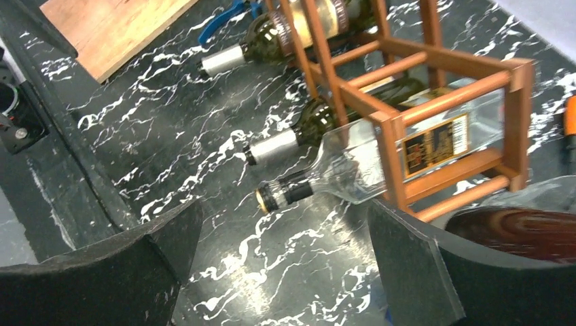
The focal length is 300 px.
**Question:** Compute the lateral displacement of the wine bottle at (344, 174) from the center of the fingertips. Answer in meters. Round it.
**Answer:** Right: 0.06 m

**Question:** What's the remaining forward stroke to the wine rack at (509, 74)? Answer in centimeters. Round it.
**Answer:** 12 cm

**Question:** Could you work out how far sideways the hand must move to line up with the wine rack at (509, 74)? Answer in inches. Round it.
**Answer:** Right: 7 in

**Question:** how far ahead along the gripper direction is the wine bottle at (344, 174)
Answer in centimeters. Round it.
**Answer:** 9 cm

